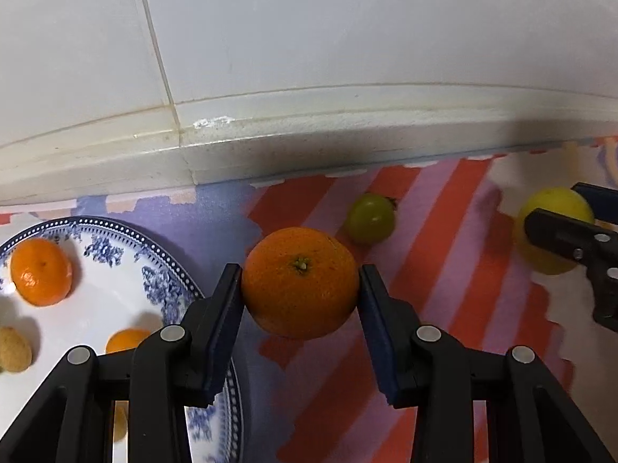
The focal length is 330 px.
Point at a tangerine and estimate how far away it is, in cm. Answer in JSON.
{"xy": [299, 275], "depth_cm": 9.7}
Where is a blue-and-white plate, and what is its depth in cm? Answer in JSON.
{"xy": [127, 283], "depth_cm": 15.9}
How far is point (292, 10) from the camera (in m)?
0.138
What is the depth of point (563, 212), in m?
0.132
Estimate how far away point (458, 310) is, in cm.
16.0
